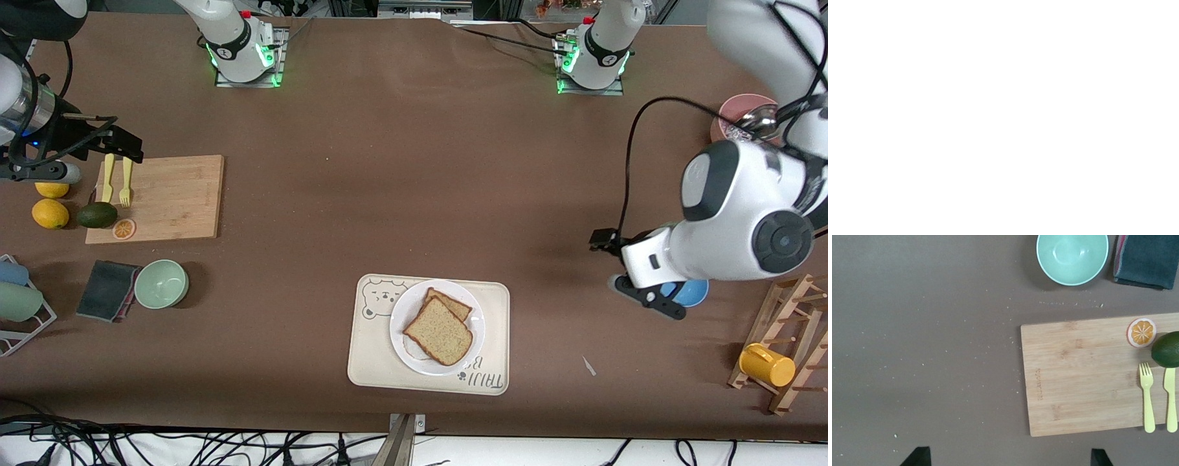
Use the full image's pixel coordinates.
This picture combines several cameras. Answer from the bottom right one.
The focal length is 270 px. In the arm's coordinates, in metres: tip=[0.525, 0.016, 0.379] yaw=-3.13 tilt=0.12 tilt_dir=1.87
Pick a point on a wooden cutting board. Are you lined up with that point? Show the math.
Wooden cutting board: pixel (1085, 376)
Spot straight below the gripper: (1017, 343)
Gap right in the picture ≈ 0.136 m
Gap up in the picture ≈ -0.069 m
Picture right, in the arm's axes = (cos(yaw), sin(yaw)) = (cos(-3.13), sin(-3.13)) = (-1.000, -0.012)
Picture up, in the arm's axes = (-sin(yaw), cos(yaw)) = (0.012, -1.000)
Move = gap right · picture right + gap up · picture up = 0.136 · (-1.000, -0.012) + (-0.069) · (0.012, -1.000) = (-0.137, 0.067) m
New position = tip + move = (0.525, 0.016) + (-0.137, 0.067) = (0.388, 0.083) m
Distance to move = √((-0.137)² + 0.067²) = 0.153 m
Lined up (within 0.02 m)? 0.153 ≥ 0.02, so no
